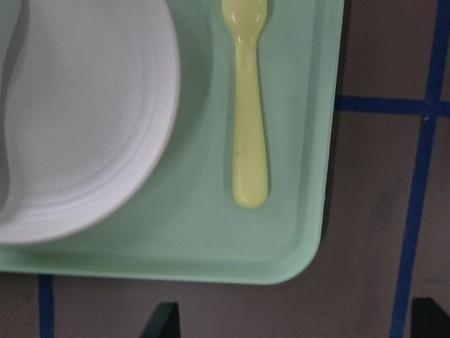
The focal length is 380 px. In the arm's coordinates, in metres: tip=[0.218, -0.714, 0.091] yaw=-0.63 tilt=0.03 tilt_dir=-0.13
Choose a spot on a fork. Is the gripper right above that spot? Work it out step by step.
Fork: pixel (248, 97)
Going straight down, the gripper lands at: (280, 249)
Gap right in the image: about -0.018 m
Gap up in the image: about 0.097 m
Image right, in the arm's axes = (cos(yaw), sin(yaw)) = (cos(-0.63), sin(-0.63)) = (0.808, -0.589)
Image up, in the arm's axes = (-sin(yaw), cos(yaw)) = (0.589, 0.808)
Move = gap right * image right + gap up * image up = -0.018 * (0.808, -0.589) + 0.097 * (0.589, 0.808) = (0.043, 0.089) m
New position = tip + move = (0.218, -0.714) + (0.043, 0.089) = (0.261, -0.625) m
Distance to move = sqrt(0.043^2 + 0.089^2) = 0.099 m
Lined up (within 0.02 m)? 0.099 >= 0.02, so no
